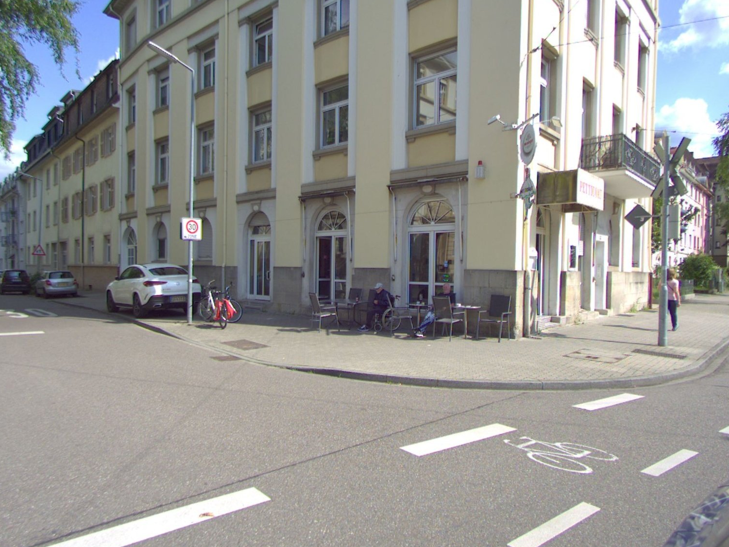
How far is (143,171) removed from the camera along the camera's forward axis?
2271 cm

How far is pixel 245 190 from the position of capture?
59.3ft

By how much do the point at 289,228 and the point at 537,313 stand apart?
27.0ft

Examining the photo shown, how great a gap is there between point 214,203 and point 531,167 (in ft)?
40.9

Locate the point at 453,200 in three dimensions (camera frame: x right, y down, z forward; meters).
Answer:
(2.26, -1.80, 12.69)

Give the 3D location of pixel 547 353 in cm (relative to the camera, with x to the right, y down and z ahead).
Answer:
(346, 148, 957)

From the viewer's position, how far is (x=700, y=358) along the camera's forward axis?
9.71 m

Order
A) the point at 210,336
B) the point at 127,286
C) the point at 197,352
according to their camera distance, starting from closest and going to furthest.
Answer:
the point at 197,352 < the point at 210,336 < the point at 127,286

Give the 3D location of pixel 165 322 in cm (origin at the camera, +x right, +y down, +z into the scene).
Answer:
(-573, 137, 1344)

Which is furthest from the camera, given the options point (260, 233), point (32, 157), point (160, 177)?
point (32, 157)

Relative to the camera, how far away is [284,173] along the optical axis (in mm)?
16464

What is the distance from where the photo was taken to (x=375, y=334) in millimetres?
11835

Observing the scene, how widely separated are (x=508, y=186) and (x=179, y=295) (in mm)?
9963

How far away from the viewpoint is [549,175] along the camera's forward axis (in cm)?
1239

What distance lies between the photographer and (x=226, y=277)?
18.4 metres

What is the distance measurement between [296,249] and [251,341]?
557cm

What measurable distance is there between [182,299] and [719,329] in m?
15.8

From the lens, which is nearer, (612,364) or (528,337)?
(612,364)

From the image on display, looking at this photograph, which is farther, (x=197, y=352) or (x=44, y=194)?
(x=44, y=194)

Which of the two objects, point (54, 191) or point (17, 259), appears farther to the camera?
point (17, 259)

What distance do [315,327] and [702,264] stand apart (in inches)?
1638

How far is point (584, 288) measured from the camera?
16430mm

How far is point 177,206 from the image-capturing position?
68.2 ft
